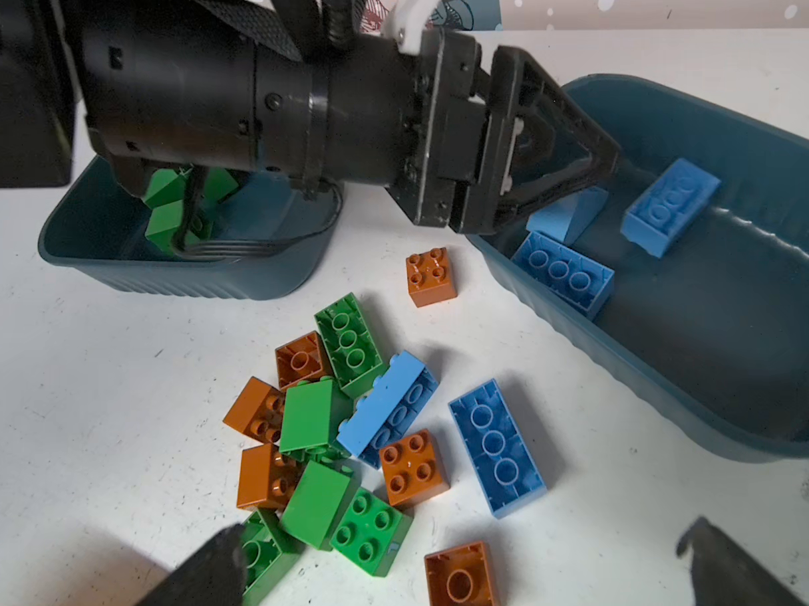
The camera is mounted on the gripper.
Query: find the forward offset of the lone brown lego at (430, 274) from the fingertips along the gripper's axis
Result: Approximately 23.4 cm.
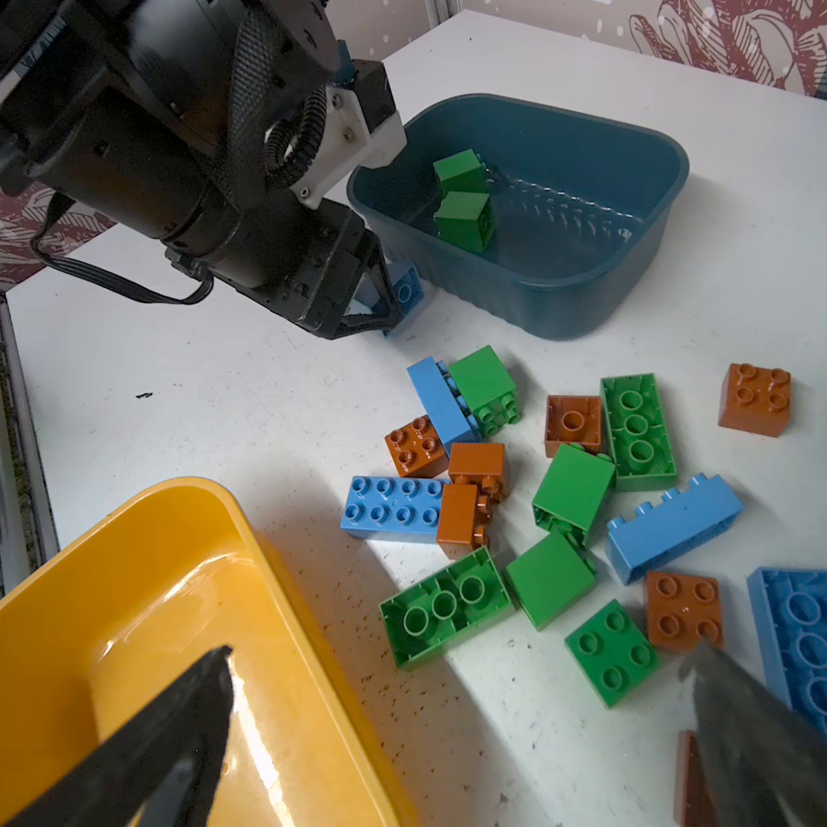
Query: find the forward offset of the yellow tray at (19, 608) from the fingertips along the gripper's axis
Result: Approximately 11.3 cm.
